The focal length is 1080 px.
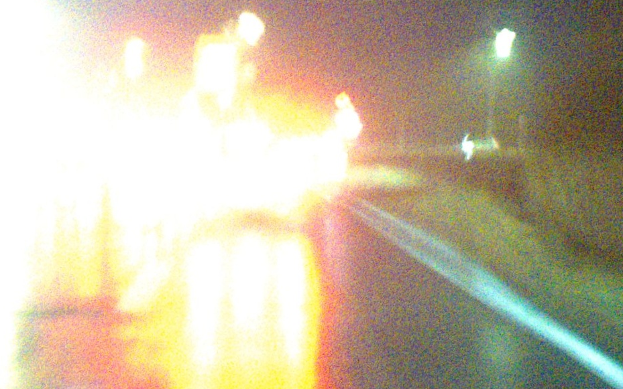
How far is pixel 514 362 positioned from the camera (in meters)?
7.12

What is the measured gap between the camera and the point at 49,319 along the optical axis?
8.69 metres

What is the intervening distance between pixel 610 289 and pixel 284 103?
5821 cm

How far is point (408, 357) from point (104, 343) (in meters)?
2.13

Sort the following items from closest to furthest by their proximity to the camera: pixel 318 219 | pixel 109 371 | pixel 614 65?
pixel 109 371, pixel 318 219, pixel 614 65

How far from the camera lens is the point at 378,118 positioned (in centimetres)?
6975

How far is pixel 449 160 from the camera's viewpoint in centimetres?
7232

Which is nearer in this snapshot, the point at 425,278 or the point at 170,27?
the point at 425,278

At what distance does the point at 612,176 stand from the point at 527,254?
452 centimetres

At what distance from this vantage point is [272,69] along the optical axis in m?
67.7

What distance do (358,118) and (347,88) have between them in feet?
6.39

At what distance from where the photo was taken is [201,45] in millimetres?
67256

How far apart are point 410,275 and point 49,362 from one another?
5.02 meters

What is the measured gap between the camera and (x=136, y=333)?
26.5 feet

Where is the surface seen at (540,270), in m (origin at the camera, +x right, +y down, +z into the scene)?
(2.53, 0.80, 11.98)

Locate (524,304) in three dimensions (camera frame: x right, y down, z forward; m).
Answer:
(1.85, 0.91, 9.47)

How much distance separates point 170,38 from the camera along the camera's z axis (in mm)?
66938

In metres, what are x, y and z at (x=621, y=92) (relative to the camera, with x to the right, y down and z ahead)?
(5.18, -1.63, 17.94)

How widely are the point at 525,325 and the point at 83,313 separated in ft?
11.6

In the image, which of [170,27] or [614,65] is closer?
[614,65]

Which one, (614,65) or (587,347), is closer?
(587,347)

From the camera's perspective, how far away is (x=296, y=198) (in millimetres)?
16647

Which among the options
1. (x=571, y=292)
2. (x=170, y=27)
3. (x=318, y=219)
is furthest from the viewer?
(x=170, y=27)
